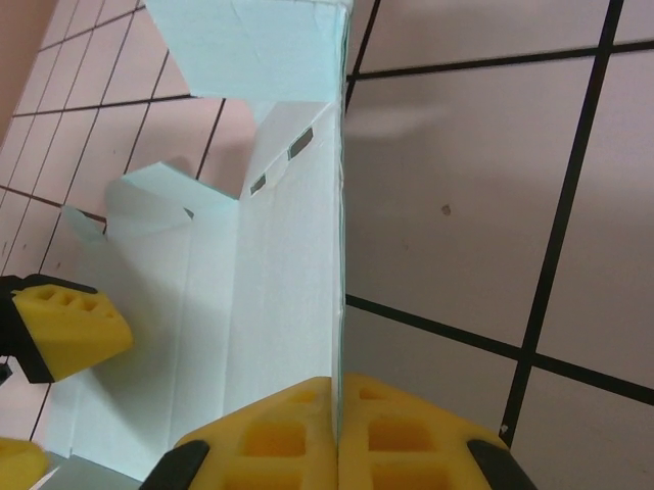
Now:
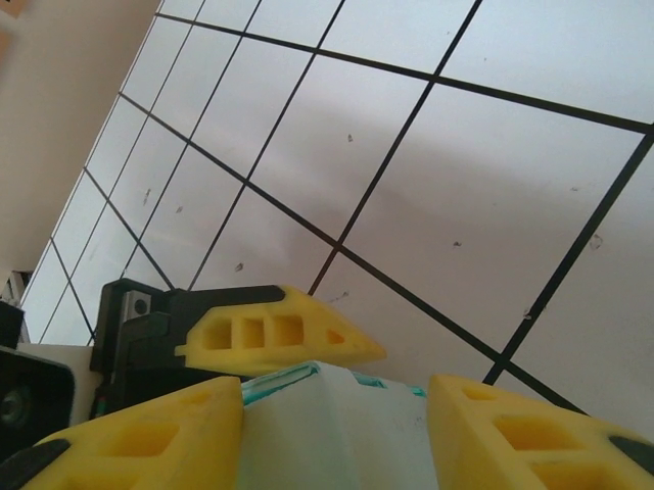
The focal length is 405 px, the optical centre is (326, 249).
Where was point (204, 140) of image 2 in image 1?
[40, 190]
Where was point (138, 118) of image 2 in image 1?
[0, 195]
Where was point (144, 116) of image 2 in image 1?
[4, 192]
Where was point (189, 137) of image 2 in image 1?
[31, 193]
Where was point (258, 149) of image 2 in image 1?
[69, 182]
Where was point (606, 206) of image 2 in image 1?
[212, 137]
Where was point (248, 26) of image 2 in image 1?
[66, 104]
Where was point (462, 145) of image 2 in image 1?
[161, 132]
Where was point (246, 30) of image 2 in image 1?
[65, 107]
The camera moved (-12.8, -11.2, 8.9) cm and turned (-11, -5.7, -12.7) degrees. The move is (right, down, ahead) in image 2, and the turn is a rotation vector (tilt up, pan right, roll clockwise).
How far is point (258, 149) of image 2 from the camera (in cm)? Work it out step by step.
In image 1: (69, 182)
Lens distortion: small
Without the rotation = (69, 182) rotated by (11, 5.7, 12.7) degrees = (137, 53)
Shift in x = 137 - 258 = -121 px
Pixels from centre = 137 - 326 = -189 px
Depth = (focal length * move right - pixels from centre * move ahead) / shift = (405 * (-12.8) - (-189) * 8.9) / (-121) = (-5184 - (-1682.1)) / (-121) = -3501.9 / (-121) = 28.9 cm
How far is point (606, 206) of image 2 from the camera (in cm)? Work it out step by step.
In image 1: (212, 137)
Lens distortion: small
Without the rotation = (212, 137) rotated by (11, 5.7, 12.7) degrees = (285, 31)
Shift in x = 285 - 606 = -321 px
Pixels from centre = 285 - 326 = -41 px
Depth = (focal length * move right - pixels from centre * move ahead) / shift = (405 * (-12.8) - (-41) * 8.9) / (-321) = (-5184 - (-364.9)) / (-321) = -4819.1 / (-321) = 15.0 cm
